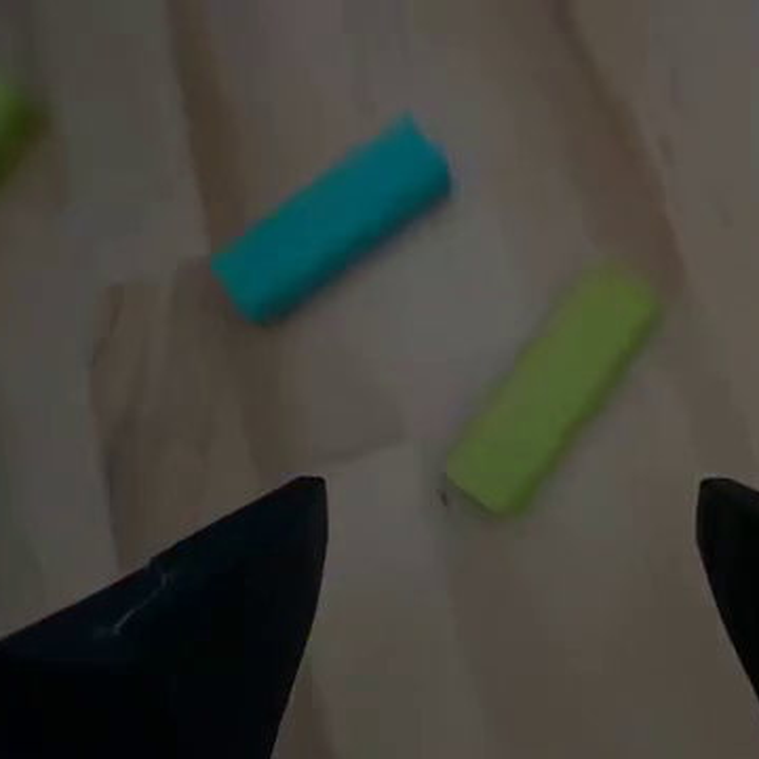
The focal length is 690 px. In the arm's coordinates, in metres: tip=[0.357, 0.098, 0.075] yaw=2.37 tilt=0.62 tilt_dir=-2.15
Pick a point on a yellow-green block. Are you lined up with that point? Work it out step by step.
Yellow-green block: at (576, 359)
Where the gripper would land, going straight down: (532, 525)
Error right in the image ~ 0.014 m
Error up in the image ~ 0.044 m
Image right, in the arm's axes = (cos(yaw), sin(yaw)) = (cos(2.37), sin(2.37)) = (-0.717, 0.697)
Image up, in the arm's axes = (-sin(yaw), cos(yaw)) = (-0.697, -0.717)
Move = error right * image right + error up * image up = 0.014 * (-0.717, 0.697) + 0.044 * (-0.697, -0.717) = (-0.041, -0.022) m
New position = tip + move = (0.357, 0.098) + (-0.041, -0.022) = (0.316, 0.076) m
Distance to move = sqrt((-0.041)**2 + (-0.022)**2) = 0.047 m
Lined up (within 0.02 m)? 0.047 >= 0.02, so no
